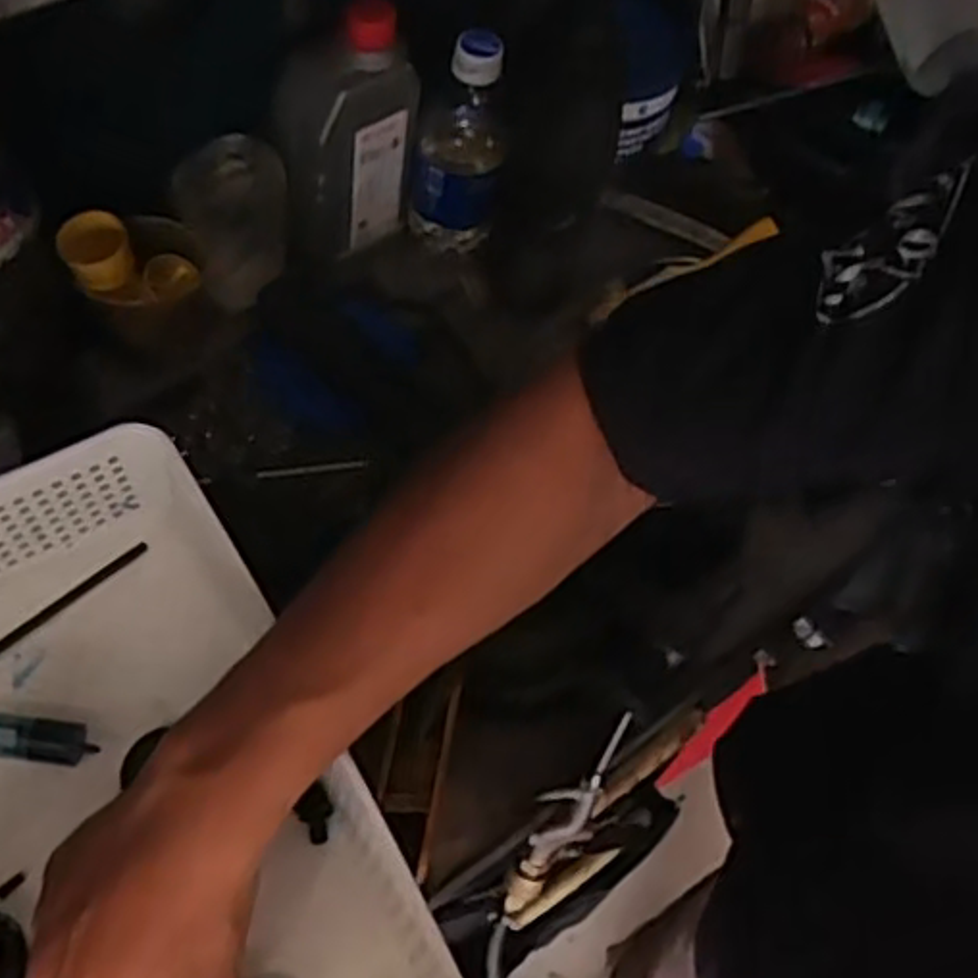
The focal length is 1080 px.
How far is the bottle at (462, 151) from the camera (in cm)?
71.5
